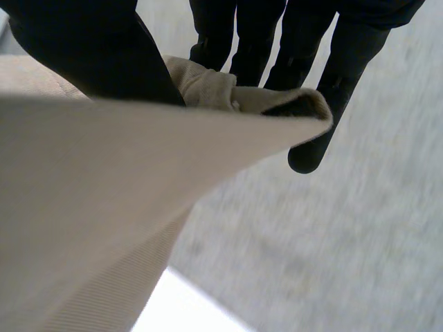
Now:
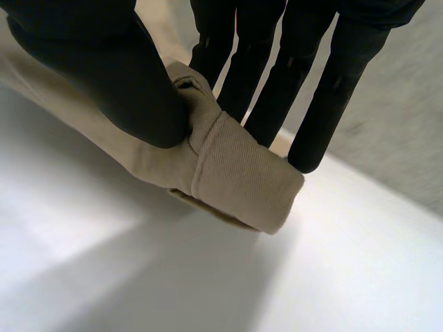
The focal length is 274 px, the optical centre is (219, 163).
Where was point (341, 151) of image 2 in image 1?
[186, 269]
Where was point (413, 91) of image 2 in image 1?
[240, 219]
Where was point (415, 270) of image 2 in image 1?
out of view
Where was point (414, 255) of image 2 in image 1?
out of view
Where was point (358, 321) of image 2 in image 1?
out of view
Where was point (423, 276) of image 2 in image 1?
out of view
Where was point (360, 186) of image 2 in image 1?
[193, 310]
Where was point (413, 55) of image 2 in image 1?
[239, 189]
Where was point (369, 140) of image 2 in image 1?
[208, 260]
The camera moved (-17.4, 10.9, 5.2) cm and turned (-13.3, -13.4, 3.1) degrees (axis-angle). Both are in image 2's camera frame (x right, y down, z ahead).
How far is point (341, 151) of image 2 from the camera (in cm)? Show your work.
Match in image 1: (186, 269)
Lens distortion: small
Without the rotation = (186, 269) rotated by (13.3, 13.4, -3.1) degrees = (254, 200)
Disparity in x = 254 − 341 = -87 px
Pixels from centre = 254 − 219 = 35 px
Depth = (focal length × move right − pixels from centre × move ahead) / disparity = (274 × (-17.4) − 35 × 5.2) / (-87) = (-4767.6 − 182) / (-87) = -4949.6 / (-87) = 56.9 cm
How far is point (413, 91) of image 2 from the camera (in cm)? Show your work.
Match in image 1: (240, 219)
Lens distortion: small
Without the rotation = (240, 219) rotated by (13.3, 13.4, -3.1) degrees = (307, 152)
Disparity in x = 307 − 413 = -106 px
Pixels from centre = 307 − 219 = 88 px
Depth = (focal length × move right − pixels from centre × move ahead) / disparity = (274 × (-17.4) − 88 × 5.2) / (-106) = (-4767.6 − 457.6) / (-106) = -5225.2 / (-106) = 49.3 cm
